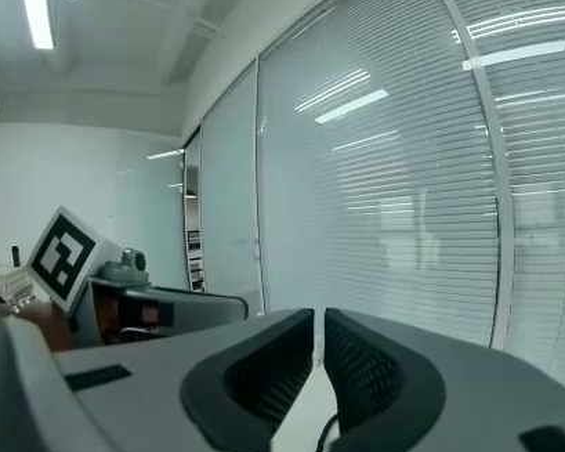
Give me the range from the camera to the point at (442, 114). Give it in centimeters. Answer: 41.9 cm
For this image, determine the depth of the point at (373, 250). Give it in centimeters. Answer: 63.8 cm
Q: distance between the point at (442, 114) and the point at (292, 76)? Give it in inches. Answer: 30.5 in
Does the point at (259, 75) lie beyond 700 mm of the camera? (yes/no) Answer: yes
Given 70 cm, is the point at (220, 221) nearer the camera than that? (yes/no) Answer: no
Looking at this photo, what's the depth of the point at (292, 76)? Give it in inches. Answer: 35.8 in
